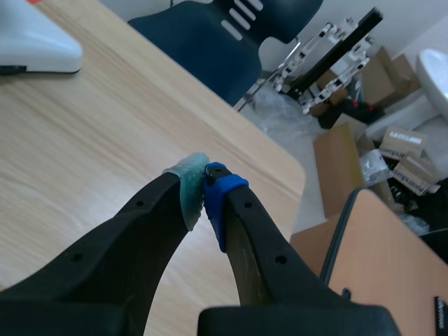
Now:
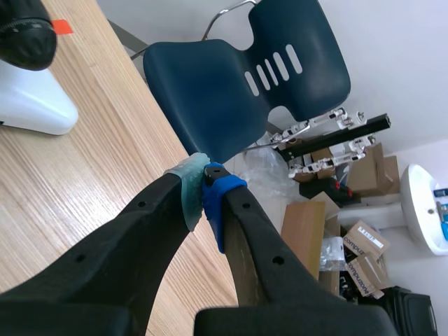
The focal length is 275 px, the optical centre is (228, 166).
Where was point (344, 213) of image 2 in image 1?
[371, 128]
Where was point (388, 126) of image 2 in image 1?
[380, 18]
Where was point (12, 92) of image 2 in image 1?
[20, 35]
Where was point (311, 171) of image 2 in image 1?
[323, 99]
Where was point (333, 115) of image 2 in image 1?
[323, 33]
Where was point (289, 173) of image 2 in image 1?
[303, 110]
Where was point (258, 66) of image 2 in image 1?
[231, 9]
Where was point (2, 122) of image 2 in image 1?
[25, 68]
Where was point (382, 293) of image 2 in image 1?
[438, 186]
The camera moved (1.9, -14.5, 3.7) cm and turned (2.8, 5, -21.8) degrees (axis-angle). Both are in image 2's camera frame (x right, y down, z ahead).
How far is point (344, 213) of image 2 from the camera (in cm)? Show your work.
In image 1: (371, 128)
Lens distortion: small
Corrected for the turn = (371, 128) rotated by (-2.8, -5, 21.8) degrees = (343, 192)
Disparity in y = 192 - 213 = -21 px
Pixels from centre = 192 - 166 = 26 px
Depth = (focal length * move down - pixels from centre * move ahead) / disparity = (275 * (-14.5) - 26 * 3.7) / (-21) = (-3987.5 - 96.2) / (-21) = -4083.7 / (-21) = 194.5 cm
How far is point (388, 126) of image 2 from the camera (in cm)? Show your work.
In image 1: (380, 18)
Lens distortion: small
Corrected for the turn = (380, 18) rotated by (-2.8, -5, 21.8) degrees = (386, 99)
Disparity in y = 99 - 126 = -27 px
Pixels from centre = 99 - 166 = -67 px
Depth = (focal length * move down - pixels from centre * move ahead) / disparity = (275 * (-14.5) - (-67) * 3.7) / (-27) = (-3987.5 - (-247.9)) / (-27) = -3739.6 / (-27) = 138.5 cm
